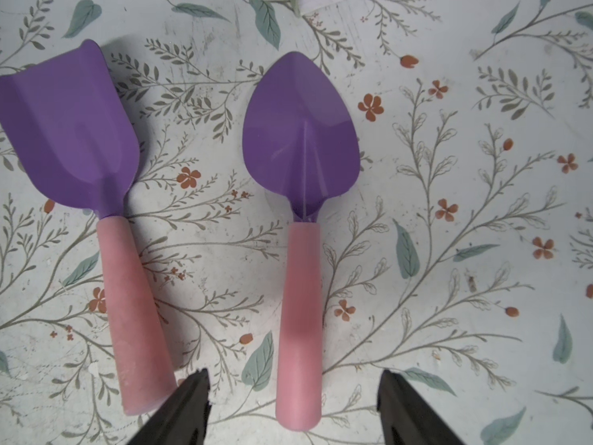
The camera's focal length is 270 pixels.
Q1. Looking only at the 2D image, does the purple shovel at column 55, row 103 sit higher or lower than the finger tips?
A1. higher

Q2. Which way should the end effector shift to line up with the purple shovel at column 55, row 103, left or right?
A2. left

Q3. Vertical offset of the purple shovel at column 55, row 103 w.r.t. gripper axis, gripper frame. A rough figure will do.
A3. up 81 millimeters

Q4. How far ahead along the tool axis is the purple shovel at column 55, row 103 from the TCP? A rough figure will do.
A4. 118 millimeters

